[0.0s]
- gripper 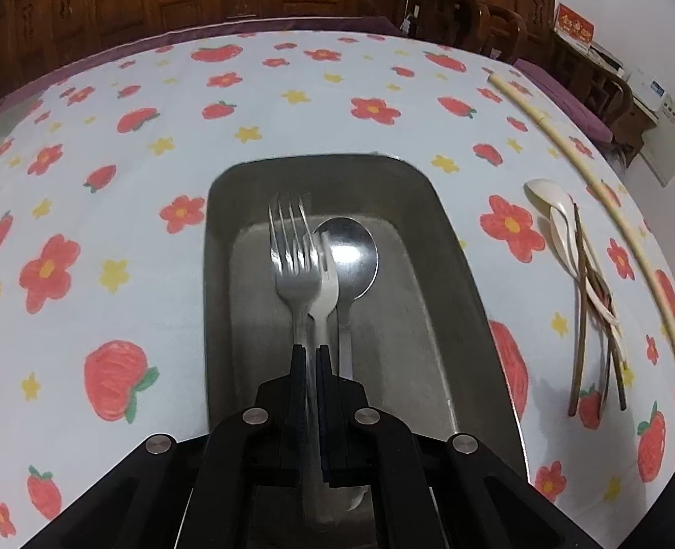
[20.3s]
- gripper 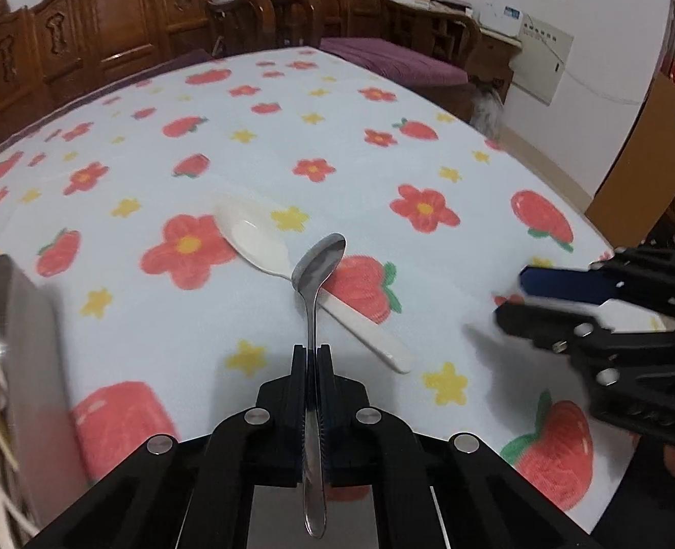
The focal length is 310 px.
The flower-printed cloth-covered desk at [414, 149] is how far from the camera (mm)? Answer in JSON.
{"value_mm": 301}
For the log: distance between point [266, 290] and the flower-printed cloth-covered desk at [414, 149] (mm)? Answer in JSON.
{"value_mm": 220}
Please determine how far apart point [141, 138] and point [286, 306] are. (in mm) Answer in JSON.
{"value_mm": 281}
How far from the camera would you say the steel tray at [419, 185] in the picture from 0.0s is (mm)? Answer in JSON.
{"value_mm": 175}
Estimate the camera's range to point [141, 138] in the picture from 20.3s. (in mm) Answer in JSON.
{"value_mm": 283}
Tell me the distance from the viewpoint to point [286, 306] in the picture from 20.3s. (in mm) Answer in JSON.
{"value_mm": 178}
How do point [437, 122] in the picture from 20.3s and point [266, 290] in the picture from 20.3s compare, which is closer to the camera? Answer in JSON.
{"value": "point [266, 290] in the picture from 20.3s"}
